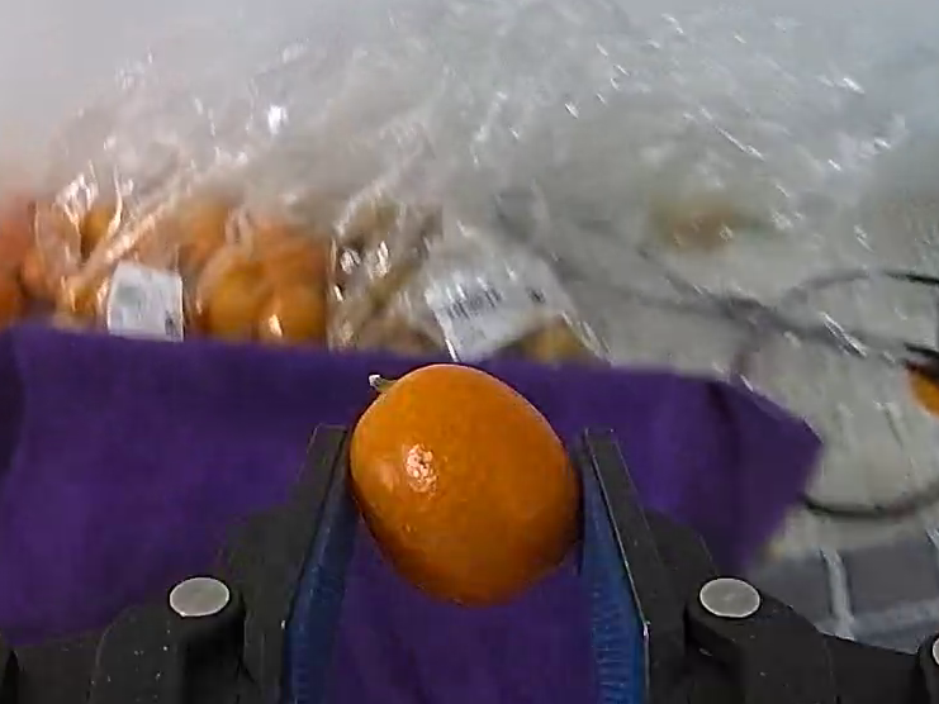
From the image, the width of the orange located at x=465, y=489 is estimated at 29 millimetres.
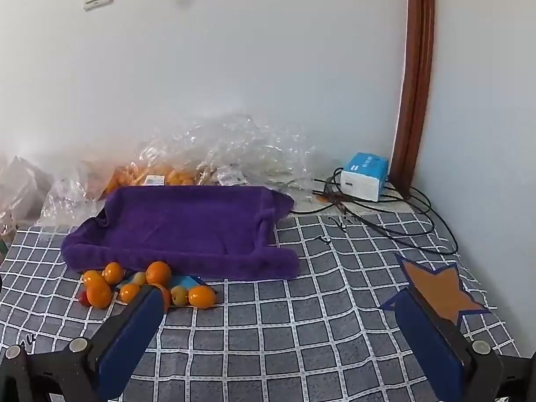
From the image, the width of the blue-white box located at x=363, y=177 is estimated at 94 millimetres.
